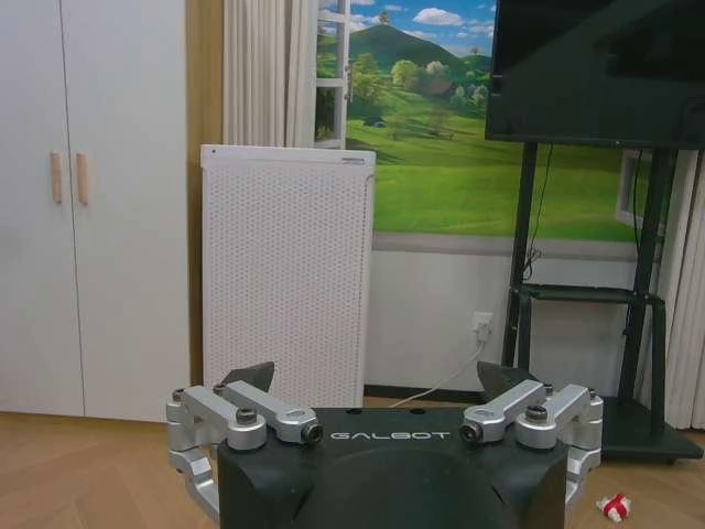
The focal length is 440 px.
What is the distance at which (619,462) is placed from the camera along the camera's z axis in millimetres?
1604

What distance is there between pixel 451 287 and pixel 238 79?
123.8 cm

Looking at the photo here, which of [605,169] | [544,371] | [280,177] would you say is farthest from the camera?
[544,371]

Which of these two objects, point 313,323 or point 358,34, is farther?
point 358,34

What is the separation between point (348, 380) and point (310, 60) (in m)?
1.24

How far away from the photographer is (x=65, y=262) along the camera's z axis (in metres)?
1.51

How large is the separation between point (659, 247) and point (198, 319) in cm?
191.3

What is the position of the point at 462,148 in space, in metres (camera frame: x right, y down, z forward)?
(0.460, -0.526, 1.839)

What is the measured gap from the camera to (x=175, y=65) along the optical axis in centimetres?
138.0

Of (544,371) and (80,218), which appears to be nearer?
(80,218)

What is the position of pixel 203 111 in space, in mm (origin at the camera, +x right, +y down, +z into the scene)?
(-539, -573, 1543)

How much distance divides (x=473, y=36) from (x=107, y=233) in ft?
5.24

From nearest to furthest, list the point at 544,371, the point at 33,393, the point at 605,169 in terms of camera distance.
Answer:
the point at 33,393
the point at 605,169
the point at 544,371

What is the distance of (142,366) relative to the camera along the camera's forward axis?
1558mm

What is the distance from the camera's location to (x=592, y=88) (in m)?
1.53

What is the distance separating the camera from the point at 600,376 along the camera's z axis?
196.9 centimetres

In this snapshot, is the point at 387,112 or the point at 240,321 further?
the point at 387,112

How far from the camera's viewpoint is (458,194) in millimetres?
1874

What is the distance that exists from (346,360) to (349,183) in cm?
59.2

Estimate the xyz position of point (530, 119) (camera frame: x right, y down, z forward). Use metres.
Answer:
(0.638, -0.551, 1.558)

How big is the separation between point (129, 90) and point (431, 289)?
1384mm

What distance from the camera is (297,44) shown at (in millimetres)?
1674

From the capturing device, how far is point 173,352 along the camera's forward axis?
60.66 inches
